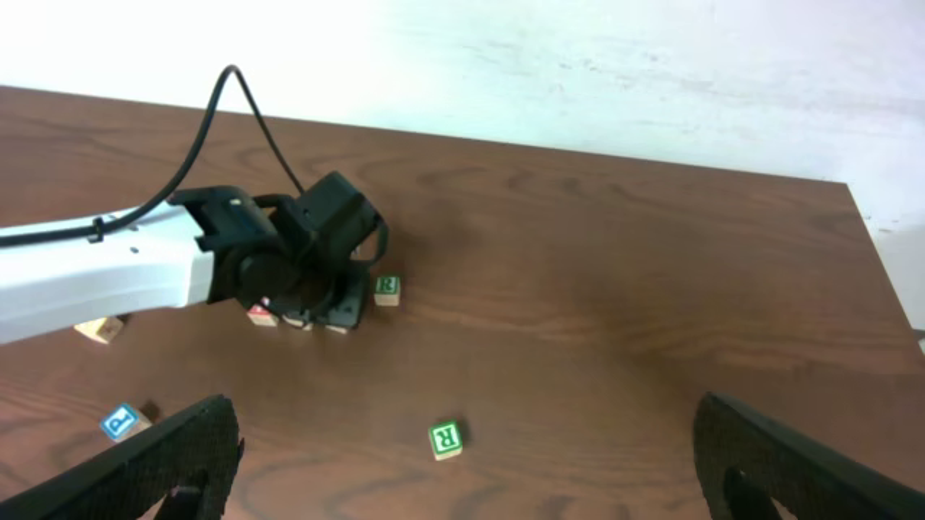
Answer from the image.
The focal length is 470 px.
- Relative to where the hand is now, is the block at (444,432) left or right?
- Left.
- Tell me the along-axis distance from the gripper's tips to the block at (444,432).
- Roughly 0.310 metres.
